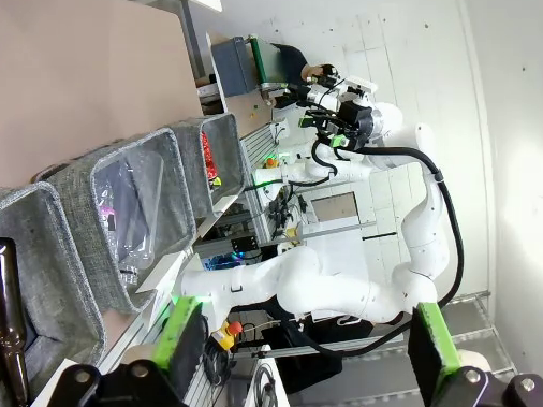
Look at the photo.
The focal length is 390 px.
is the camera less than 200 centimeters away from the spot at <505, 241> No.
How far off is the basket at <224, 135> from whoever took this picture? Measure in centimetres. 108
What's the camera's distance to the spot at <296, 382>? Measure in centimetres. 263
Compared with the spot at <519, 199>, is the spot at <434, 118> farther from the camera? Yes.
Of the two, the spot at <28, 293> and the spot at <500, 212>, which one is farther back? spot at <500, 212>
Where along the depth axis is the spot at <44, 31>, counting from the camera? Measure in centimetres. 50
